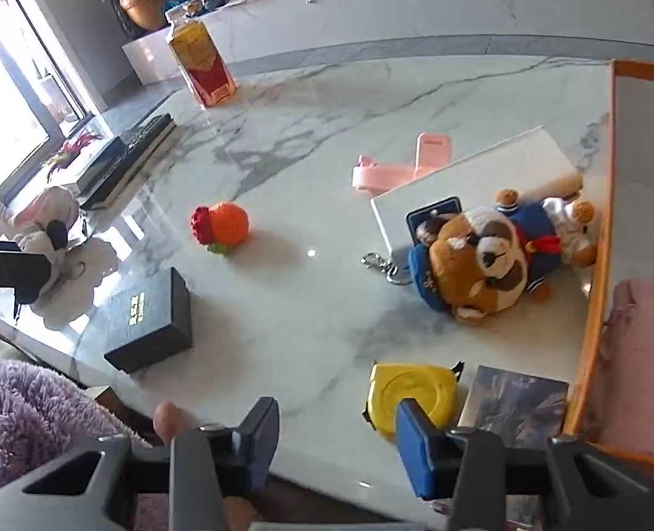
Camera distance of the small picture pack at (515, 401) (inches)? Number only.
9.5
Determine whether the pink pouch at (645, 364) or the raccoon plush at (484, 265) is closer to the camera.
pink pouch
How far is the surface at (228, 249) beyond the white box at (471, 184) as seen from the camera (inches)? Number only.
4.8
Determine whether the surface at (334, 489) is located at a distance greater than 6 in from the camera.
yes
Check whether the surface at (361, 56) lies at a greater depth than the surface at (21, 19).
no
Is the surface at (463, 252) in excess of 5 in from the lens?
yes
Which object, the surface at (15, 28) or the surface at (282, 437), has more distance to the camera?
surface at (15, 28)
